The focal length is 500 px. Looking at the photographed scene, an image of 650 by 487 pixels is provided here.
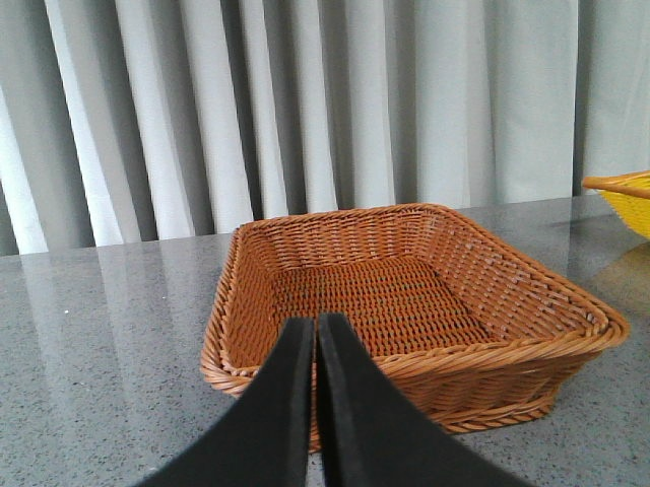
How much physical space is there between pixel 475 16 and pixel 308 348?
70.6 cm

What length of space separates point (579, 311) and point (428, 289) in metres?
0.170

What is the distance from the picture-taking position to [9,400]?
0.357m

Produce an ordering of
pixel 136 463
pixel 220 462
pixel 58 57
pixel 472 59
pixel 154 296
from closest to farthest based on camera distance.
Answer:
pixel 220 462, pixel 136 463, pixel 154 296, pixel 58 57, pixel 472 59

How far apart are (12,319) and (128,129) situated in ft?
1.013

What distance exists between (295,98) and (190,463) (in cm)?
68.2

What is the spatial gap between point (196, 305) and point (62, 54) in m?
0.388

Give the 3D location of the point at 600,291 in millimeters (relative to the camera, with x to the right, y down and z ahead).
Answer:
(243, 61, 446)

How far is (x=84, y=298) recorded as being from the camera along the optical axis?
0.529 m

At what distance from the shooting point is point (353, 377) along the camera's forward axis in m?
0.084

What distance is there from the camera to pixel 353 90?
69.9 cm

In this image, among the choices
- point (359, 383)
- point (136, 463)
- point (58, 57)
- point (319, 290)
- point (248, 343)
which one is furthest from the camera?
point (58, 57)

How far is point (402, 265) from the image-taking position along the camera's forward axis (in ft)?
1.702

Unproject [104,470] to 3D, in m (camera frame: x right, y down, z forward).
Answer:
(-0.124, 0.138, 0.283)

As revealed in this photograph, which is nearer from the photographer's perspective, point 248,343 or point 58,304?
point 248,343

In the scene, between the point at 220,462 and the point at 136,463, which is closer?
the point at 220,462

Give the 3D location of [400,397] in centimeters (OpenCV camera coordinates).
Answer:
(1.2, 2.7, 7.8)

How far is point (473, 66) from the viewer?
714 millimetres

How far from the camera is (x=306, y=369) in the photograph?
0.087 m

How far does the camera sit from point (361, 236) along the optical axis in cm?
54.6

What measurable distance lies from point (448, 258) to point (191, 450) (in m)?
0.439

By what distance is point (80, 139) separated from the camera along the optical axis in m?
0.665

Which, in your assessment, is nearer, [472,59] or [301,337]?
[301,337]
